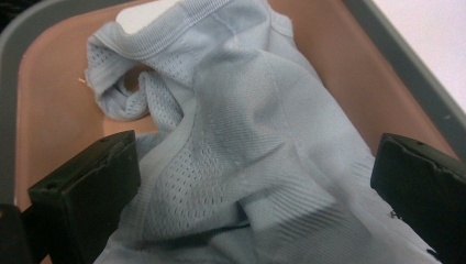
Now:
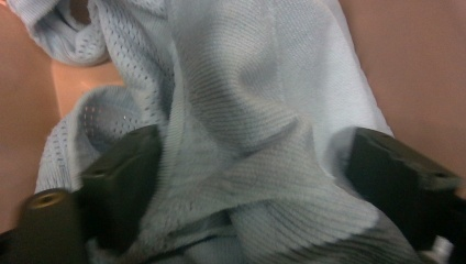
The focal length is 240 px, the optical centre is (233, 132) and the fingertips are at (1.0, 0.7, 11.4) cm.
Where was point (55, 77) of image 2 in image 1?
[105, 129]
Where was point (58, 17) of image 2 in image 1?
[115, 87]
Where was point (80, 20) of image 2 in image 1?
[130, 89]
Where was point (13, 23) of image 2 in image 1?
[86, 93]
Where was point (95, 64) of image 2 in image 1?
[137, 118]
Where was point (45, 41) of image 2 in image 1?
[104, 104]
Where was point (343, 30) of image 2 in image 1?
[321, 84]
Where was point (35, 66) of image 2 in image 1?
[93, 122]
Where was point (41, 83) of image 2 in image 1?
[96, 134]
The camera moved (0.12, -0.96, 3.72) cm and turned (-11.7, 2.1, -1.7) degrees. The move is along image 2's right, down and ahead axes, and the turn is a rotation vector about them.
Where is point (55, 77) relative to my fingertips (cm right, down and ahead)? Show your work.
Match in image 1: (105, 129)
Lens distortion: small
Corrected for the turn = (105, 129) rotated by (11.7, -2.1, 1.7) degrees = (91, 74)
Disparity in x = 91 - 55 = 36 px
Pixels from centre = 91 - 233 = -142 px
Depth = (focal length * move right - pixels from centre * move ahead) / disparity = (240 * 0.12 - (-142) * 3.72) / 36 = (28.8 - (-528.24)) / 36 = 557.04 / 36 = 15.5 cm
Right of the camera = (x - centre x) * depth / focal length = (55 - 233) * 15.5 / 240 = -11.5 cm
Down from the camera = (y - centre y) * depth / focal length = (77 - 132) * 15.5 / 240 = -3.6 cm
Offset = (right, down, depth) - fingertips = (-11.5, -3.6, 15.5) - (1.0, 0.7, 11.4) = (-12.5, -4.3, 4.1) cm
Would closing now pinch that exact spot? no
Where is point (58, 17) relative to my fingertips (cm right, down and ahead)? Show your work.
Match in image 1: (115, 87)
Lens distortion: small
Corrected for the turn = (115, 87) rotated by (11.7, -2.1, 1.7) degrees = (98, 28)
Disparity in x = 98 - 58 = 40 px
Pixels from centre = 98 - 233 = -135 px
Depth = (focal length * move right - pixels from centre * move ahead) / disparity = (240 * 0.12 - (-135) * 3.72) / 40 = (28.8 - (-502.2)) / 40 = 531 / 40 = 13.3 cm
Right of the camera ~ -9.8 cm
Down from the camera ~ -6.5 cm
Offset = (right, down, depth) - fingertips = (-9.8, -6.5, 13.3) - (1.0, 0.7, 11.4) = (-10.8, -7.2, 1.9) cm
Would closing now pinch that exact spot? no
